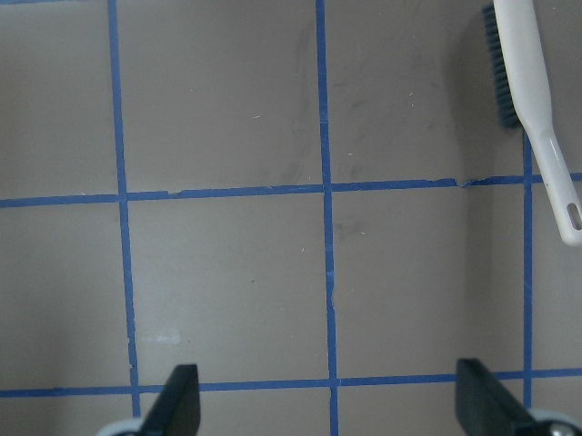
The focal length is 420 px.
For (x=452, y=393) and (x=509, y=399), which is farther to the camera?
(x=452, y=393)

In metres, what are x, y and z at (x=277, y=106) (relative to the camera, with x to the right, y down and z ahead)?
(-0.017, -0.132, 0.495)

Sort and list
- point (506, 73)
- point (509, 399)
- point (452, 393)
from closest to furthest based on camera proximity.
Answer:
point (509, 399), point (506, 73), point (452, 393)

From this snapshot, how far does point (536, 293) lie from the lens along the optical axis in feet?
1.663

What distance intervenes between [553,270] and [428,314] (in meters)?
0.158

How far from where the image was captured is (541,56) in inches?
17.31

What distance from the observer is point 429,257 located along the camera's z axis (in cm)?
50.5

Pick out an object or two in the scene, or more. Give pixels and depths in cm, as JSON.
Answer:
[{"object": "brush", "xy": [533, 99], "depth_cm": 43.9}]

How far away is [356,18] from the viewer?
0.487 meters

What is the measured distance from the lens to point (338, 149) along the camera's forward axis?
1.633 feet

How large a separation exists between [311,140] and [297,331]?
23.1 cm

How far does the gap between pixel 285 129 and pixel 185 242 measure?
18.1 centimetres

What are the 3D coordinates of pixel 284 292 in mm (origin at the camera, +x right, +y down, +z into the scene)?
(-10, 88, 510)

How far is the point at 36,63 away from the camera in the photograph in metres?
0.494

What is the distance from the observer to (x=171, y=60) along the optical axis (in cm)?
49.2

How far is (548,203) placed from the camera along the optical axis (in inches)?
19.65

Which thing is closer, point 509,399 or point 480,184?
point 509,399

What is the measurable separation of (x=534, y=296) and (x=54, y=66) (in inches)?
24.92
